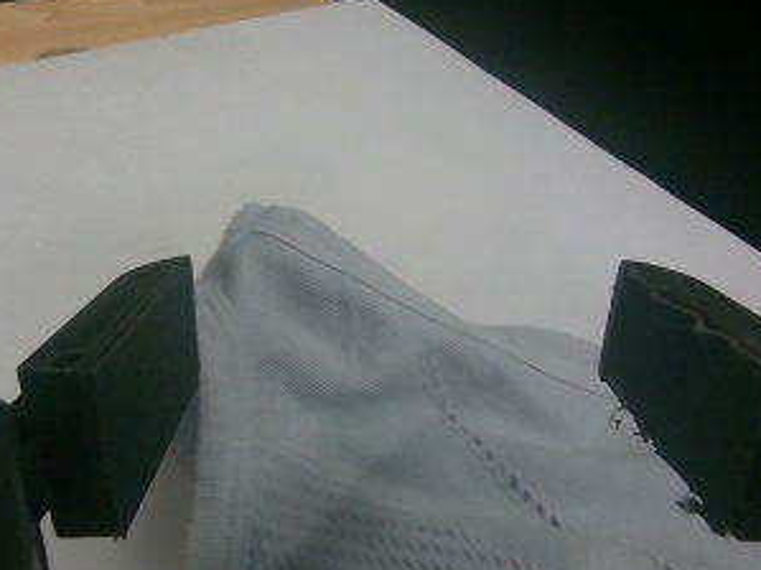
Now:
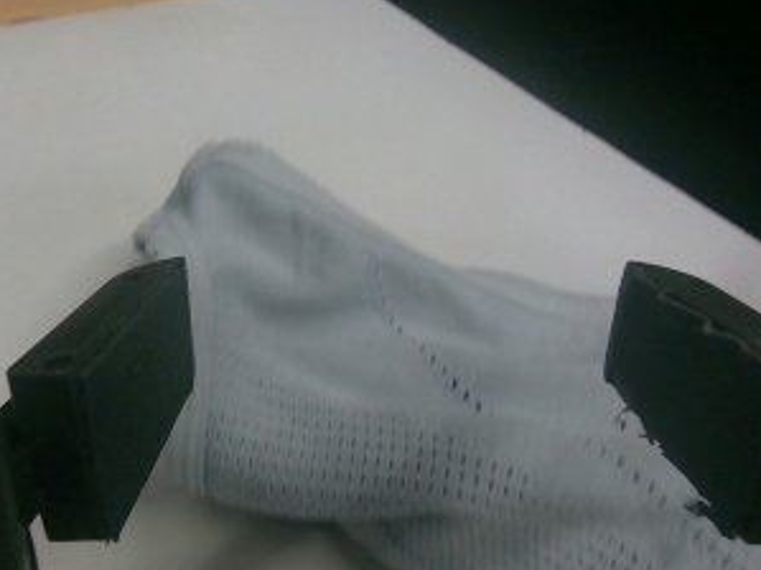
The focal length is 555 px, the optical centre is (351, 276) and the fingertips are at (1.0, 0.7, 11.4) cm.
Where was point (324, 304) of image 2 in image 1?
[373, 393]
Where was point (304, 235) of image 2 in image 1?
[353, 317]
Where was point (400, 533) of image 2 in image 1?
out of view
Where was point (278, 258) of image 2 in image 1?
[325, 342]
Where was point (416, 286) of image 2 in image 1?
[470, 369]
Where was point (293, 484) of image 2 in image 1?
out of view
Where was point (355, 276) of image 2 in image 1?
[406, 361]
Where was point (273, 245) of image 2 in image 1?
[319, 328]
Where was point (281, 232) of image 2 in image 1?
[328, 313]
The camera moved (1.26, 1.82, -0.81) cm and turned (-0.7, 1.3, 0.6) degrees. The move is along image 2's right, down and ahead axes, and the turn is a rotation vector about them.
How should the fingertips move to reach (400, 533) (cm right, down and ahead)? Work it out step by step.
Same point in image 1: out of view, so can't triangulate
Estimated depth ~ 16.2 cm
Right of the camera = (x - centre x) * depth / focal length = (400 - 351) * 16.2 / 555 = 1.4 cm
Down from the camera = (y - centre y) * depth / focal length = (533 - 276) * 16.2 / 555 = 7.5 cm
From the fingertips = (right, down, depth) - fingertips = (1.4, 7.5, 16.2) - (1.0, 0.7, 11.4) = (0.4, 6.8, 4.8) cm
Between the fingers? no
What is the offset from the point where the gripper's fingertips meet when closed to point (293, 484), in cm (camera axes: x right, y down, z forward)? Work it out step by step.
Same point in image 1: out of view, so can't triangulate
Estimated depth ~ 15.1 cm
Right of the camera = (x - centre x) * depth / focal length = (293 - 351) * 15.1 / 555 = -1.6 cm
Down from the camera = (y - centre y) * depth / focal length = (484 - 276) * 15.1 / 555 = 5.7 cm
From the fingertips = (right, down, depth) - fingertips = (-1.6, 5.7, 15.1) - (1.0, 0.7, 11.4) = (-2.6, 5.0, 3.7) cm
Between the fingers? no
